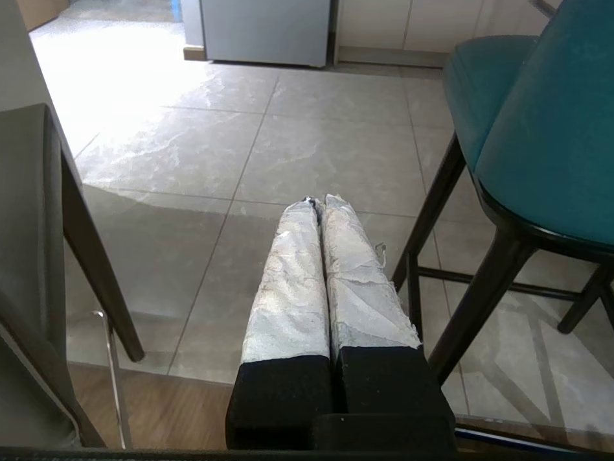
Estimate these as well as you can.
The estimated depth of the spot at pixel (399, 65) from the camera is 214 centimeters.
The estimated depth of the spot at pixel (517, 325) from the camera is 97 centimeters.
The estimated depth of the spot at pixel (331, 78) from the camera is 200 centimeters.
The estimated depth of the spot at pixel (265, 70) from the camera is 204 centimeters.
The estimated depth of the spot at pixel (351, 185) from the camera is 136 centimeters.
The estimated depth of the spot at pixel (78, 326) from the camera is 89 centimeters.
